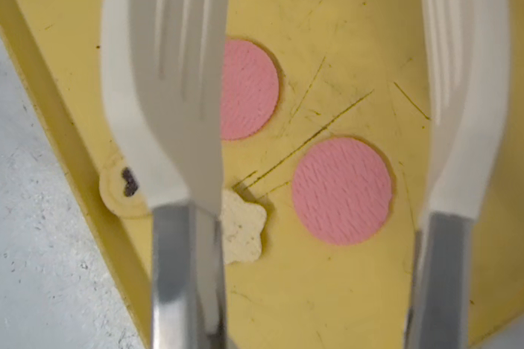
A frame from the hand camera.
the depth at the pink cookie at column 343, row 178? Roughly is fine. 22cm
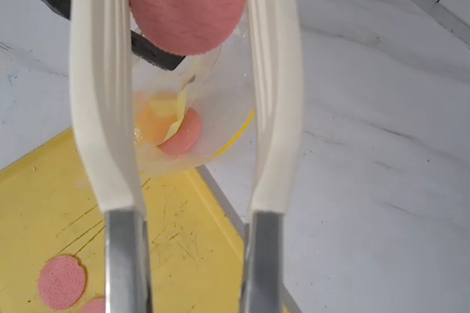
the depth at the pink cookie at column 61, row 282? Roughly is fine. 34cm
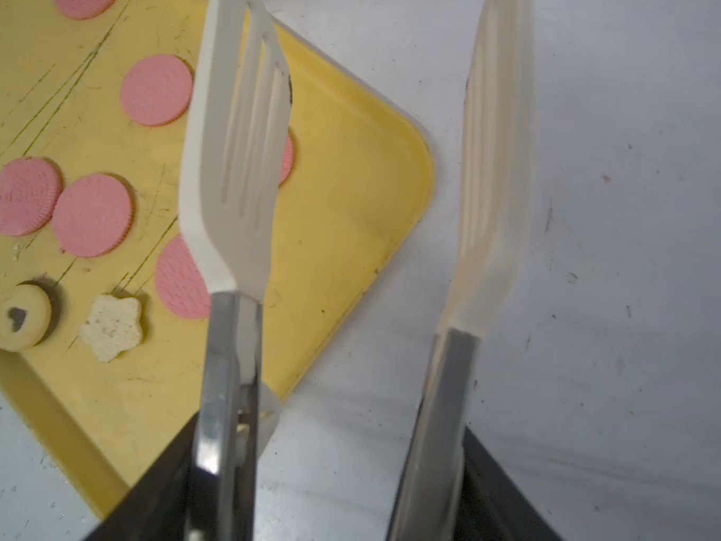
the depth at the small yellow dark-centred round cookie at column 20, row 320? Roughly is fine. 18cm
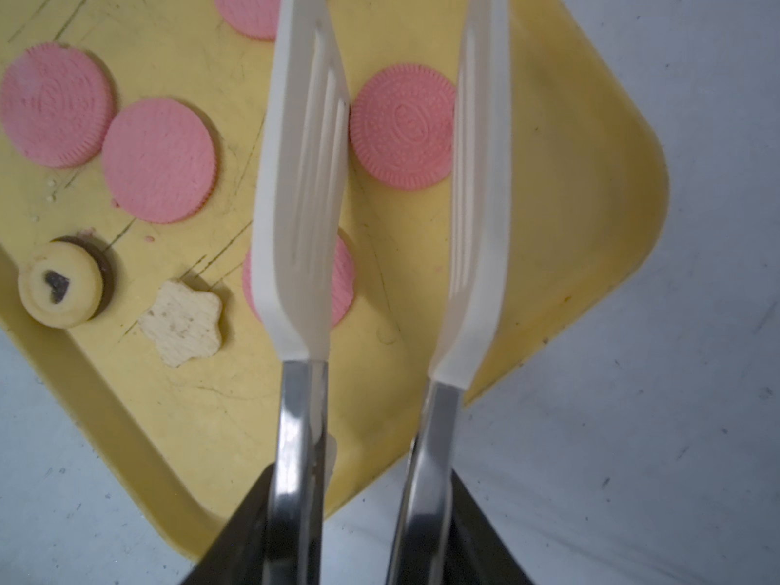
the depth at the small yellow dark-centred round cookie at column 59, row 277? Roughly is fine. 12cm
